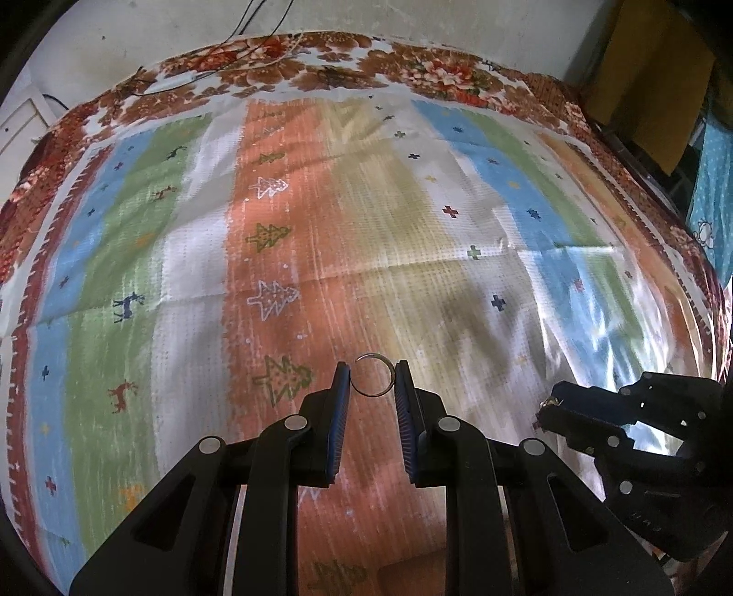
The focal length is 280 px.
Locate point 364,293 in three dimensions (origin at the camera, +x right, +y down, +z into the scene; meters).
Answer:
(-0.005, -0.007, 0.228)

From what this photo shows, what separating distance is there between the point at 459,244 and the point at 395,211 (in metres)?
0.073

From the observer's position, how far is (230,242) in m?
0.233

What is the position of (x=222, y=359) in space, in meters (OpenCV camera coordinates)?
(-0.108, 0.041, 0.182)

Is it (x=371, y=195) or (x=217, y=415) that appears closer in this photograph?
(x=217, y=415)

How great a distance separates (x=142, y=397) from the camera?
5.92 inches

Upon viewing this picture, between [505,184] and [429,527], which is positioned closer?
[429,527]

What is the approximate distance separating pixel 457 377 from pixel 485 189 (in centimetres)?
25.2

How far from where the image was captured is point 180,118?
34.8cm

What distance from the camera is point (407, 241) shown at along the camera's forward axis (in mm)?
259

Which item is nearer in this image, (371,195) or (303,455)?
(303,455)

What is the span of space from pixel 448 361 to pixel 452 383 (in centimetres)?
1.8

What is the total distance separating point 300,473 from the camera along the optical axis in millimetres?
65

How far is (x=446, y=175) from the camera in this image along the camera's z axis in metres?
0.326

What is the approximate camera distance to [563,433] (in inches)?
4.45

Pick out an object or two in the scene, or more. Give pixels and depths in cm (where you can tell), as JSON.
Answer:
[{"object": "striped cloth", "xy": [320, 229], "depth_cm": 25.5}, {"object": "thin silver ring", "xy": [372, 393]}]

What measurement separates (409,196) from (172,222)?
0.853 feet

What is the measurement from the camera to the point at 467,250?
0.868 ft
